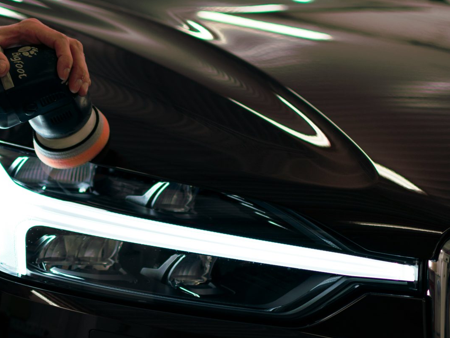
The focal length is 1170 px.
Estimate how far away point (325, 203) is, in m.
1.302
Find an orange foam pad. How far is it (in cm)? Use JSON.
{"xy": [81, 155], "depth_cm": 132.3}
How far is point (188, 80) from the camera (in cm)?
145.6
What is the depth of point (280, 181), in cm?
131.7
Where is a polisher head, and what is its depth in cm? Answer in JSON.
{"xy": [74, 143], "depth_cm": 131.1}
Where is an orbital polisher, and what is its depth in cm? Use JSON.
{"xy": [15, 107], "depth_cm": 130.0}
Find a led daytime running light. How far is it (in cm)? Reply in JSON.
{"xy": [133, 229], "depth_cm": 131.8}
